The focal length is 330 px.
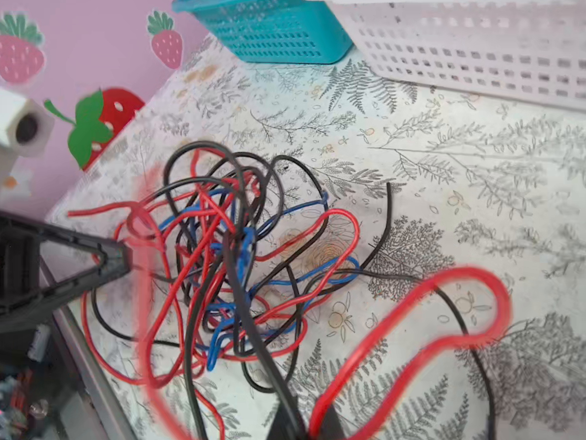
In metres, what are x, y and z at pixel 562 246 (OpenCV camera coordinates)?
(0.155, 0.014, 0.183)

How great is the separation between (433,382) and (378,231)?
10.3 centimetres

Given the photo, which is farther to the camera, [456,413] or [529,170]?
[529,170]

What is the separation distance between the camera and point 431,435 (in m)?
0.17

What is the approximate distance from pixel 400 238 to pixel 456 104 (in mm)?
125

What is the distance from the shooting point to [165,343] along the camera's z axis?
0.29m

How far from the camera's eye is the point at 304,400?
0.679 feet

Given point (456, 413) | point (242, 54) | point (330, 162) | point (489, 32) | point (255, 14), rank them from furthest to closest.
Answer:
point (242, 54) → point (255, 14) → point (330, 162) → point (489, 32) → point (456, 413)

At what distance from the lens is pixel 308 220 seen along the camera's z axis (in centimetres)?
28.4

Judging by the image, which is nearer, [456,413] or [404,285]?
[456,413]

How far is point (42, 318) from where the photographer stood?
203 mm

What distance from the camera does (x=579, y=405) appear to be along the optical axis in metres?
0.15

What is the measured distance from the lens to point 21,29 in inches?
20.50

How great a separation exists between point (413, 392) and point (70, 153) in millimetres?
659

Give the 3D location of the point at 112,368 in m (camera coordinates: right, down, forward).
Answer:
(-0.161, 0.125, 0.301)

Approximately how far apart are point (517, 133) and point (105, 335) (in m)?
0.40

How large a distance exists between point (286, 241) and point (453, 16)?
189mm

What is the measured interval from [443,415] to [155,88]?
70.0 cm

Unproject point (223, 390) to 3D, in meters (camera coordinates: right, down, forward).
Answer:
(-0.049, 0.115, 0.238)

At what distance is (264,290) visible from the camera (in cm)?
26.6

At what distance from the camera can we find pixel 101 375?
308 mm

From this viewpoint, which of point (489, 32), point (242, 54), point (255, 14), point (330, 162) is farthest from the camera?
point (242, 54)

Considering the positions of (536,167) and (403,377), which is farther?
(536,167)
